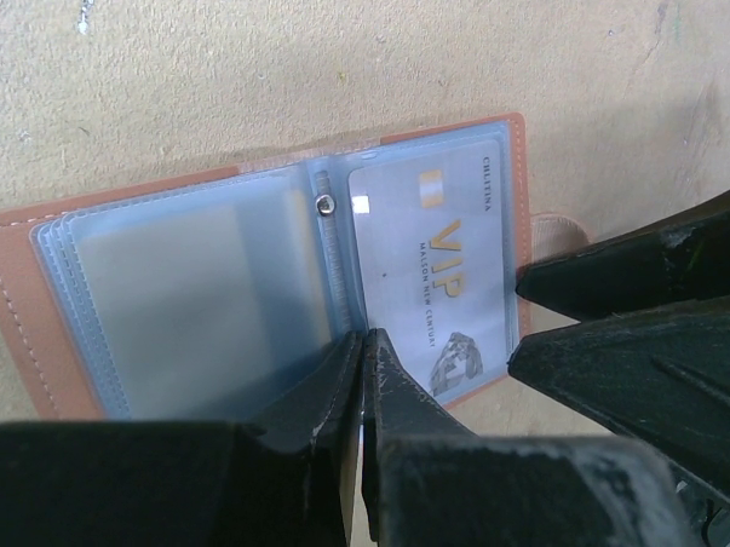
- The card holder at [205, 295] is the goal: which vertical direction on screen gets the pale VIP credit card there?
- Down.
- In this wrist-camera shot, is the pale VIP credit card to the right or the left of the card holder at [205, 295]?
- Right.
